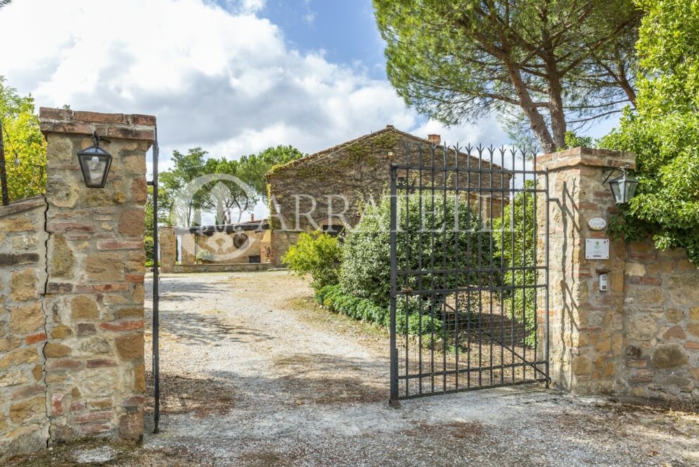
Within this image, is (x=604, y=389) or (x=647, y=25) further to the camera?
(x=647, y=25)

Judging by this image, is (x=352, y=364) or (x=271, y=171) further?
(x=271, y=171)

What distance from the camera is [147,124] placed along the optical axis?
10.8ft

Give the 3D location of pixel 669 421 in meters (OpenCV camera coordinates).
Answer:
(2.74, 1.61, 3.91)

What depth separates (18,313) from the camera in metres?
2.99

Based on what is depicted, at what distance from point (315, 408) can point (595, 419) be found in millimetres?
2427

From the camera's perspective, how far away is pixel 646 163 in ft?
14.7

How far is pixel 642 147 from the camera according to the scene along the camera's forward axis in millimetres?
4550

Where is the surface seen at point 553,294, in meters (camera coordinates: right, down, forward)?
(2.05, 0.61, 4.58)

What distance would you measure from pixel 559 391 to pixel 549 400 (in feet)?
0.96

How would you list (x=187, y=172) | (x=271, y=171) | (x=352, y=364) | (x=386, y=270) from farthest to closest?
(x=187, y=172) > (x=271, y=171) > (x=386, y=270) > (x=352, y=364)

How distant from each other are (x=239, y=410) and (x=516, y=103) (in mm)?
9469

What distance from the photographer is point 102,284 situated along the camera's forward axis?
3.19 metres

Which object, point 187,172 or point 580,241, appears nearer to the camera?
point 580,241

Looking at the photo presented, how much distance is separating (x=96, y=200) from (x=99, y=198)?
0.03m

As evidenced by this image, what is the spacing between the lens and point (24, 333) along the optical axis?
9.89 ft

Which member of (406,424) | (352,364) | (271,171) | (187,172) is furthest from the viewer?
(187,172)

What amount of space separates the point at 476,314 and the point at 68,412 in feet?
20.1

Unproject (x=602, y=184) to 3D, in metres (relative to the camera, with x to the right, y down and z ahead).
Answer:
(2.44, -0.47, 4.39)

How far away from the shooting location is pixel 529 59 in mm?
9898

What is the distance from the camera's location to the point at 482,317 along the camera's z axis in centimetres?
772

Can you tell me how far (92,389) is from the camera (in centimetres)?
320

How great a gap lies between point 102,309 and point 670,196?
467 cm
